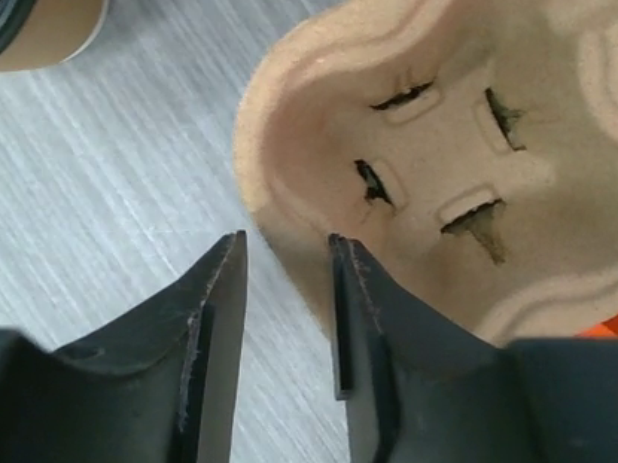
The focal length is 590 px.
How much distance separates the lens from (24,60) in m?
0.193

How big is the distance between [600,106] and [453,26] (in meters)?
0.044

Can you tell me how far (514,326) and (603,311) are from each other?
0.89 inches

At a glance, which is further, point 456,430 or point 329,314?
point 329,314

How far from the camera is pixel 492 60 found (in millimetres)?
177

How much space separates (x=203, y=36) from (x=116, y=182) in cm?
7.3

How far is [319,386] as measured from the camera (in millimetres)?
267

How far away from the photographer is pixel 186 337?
8.3 cm

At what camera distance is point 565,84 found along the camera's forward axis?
0.516ft

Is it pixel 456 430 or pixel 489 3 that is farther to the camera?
pixel 489 3

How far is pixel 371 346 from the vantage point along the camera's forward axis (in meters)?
0.081

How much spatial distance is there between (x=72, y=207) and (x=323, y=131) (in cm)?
13.5

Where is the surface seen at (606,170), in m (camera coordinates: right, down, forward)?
(0.082, -0.017, 0.160)

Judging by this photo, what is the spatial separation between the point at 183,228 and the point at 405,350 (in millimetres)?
189

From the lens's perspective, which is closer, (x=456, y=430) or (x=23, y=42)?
(x=456, y=430)

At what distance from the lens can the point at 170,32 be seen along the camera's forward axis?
0.236 metres

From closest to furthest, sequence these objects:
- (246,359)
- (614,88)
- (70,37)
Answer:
(614,88) → (70,37) → (246,359)

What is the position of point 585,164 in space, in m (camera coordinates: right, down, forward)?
(0.079, -0.019, 0.166)

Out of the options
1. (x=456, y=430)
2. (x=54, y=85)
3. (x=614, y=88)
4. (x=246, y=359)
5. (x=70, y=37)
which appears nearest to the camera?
(x=456, y=430)

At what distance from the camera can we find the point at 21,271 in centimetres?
25.9

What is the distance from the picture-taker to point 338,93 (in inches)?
6.29

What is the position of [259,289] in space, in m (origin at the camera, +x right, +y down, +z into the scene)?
(-0.022, 0.025, 0.258)

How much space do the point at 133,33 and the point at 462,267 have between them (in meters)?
0.162
